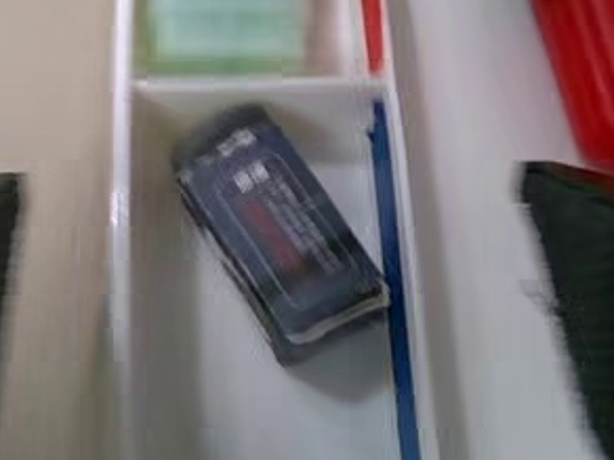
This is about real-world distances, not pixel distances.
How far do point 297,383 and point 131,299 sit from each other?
25mm

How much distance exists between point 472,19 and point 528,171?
0.104 ft

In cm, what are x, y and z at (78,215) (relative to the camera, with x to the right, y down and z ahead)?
(-3.4, -0.2, 12.1)

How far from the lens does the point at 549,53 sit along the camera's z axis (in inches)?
5.11

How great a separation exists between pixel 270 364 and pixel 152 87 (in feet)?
0.142

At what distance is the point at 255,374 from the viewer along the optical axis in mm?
116

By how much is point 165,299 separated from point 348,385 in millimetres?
28

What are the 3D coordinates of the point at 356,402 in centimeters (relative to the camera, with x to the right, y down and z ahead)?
(0.6, 2.3, 11.6)

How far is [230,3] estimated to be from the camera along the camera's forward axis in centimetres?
12.6

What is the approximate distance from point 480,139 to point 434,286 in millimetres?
24

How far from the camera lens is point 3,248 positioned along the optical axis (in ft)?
0.311

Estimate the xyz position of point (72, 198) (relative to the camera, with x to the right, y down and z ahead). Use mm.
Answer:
(-35, -5, 122)

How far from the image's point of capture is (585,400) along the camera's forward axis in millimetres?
101

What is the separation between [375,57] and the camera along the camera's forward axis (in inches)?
4.86

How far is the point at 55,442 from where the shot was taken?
0.359ft

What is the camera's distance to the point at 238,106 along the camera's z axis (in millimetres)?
121

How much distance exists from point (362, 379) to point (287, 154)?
0.105ft

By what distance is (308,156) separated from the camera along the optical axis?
12.5 cm
